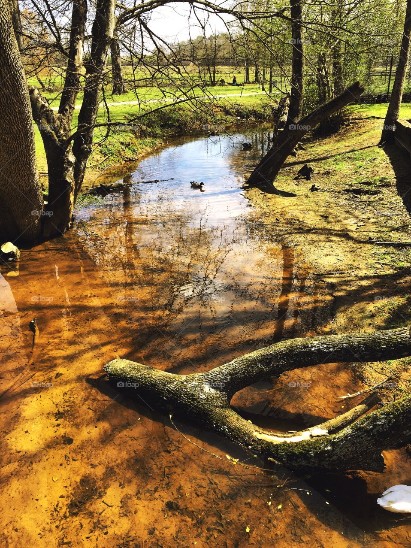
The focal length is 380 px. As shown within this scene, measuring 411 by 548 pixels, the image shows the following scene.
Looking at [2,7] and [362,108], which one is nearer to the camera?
[2,7]

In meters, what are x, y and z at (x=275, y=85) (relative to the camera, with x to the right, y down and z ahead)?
(0.94, -2.53, 5.08)

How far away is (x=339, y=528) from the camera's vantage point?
9.56 feet

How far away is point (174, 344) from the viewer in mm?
4954

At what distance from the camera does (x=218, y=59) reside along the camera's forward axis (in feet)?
19.1

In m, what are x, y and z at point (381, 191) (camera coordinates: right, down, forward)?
(4.59, -2.15, 9.90)

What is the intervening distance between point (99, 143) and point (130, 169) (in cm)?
654

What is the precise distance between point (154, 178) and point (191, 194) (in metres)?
2.29

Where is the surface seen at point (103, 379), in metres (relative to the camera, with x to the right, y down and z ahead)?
(-1.18, 1.22, 4.38)

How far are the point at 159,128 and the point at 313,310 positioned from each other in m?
16.4

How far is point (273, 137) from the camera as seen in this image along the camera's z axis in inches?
600

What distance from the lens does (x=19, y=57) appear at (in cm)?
623

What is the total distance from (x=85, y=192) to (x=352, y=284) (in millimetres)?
7938

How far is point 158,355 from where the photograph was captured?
15.6 ft

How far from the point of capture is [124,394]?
4192 millimetres

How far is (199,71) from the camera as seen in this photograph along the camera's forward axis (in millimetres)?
5897

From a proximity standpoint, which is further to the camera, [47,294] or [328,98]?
[328,98]

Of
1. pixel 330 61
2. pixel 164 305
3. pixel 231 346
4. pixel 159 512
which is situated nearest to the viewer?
pixel 159 512

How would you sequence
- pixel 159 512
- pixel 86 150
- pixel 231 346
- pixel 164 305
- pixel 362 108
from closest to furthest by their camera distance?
pixel 159 512 → pixel 231 346 → pixel 164 305 → pixel 86 150 → pixel 362 108

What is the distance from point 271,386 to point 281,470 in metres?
1.05

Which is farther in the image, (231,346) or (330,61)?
(330,61)

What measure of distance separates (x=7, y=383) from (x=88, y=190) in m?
7.85

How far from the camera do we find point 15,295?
6058 millimetres
